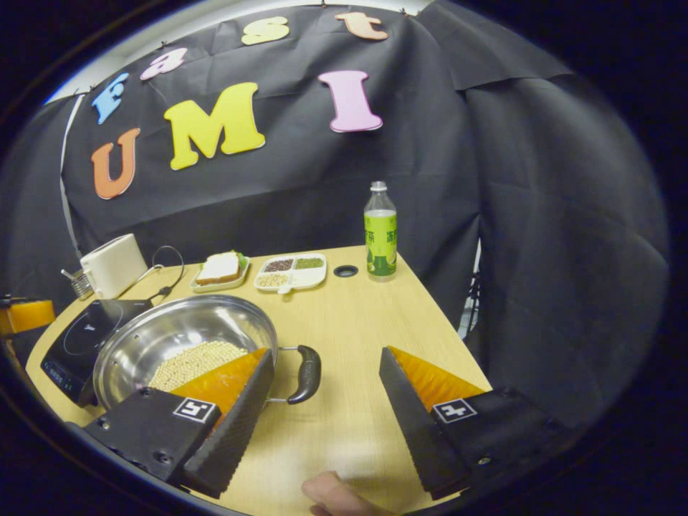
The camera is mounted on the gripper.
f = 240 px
1. Estimate the true distance between the spot at x=403, y=167 and the spot at x=374, y=290. I need it in mm. A rough figure will do.
about 508 millimeters
2. Please tell me whether the spot at x=361, y=319 or the green-labelled bottle at x=380, y=231 is farther from the camera.
the green-labelled bottle at x=380, y=231
3. Depth estimate for the spot at x=147, y=308, please. I need it in mm. A rough figure will do.
about 329 millimeters
4. What's the camera's distance to the spot at x=403, y=167? I need it in mm. A rough figure will do.
about 693 millimeters
5. Say which is more distant from the camera: the spot at x=374, y=290 or the spot at x=303, y=147.
the spot at x=303, y=147
6. Tell me the distance between the camera and the spot at x=215, y=223. I need it in mm. A rough figure will do.
about 689 millimeters
